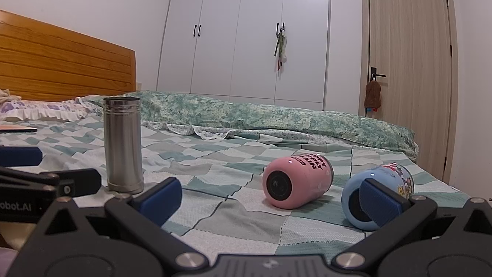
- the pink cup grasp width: 0.08 metres
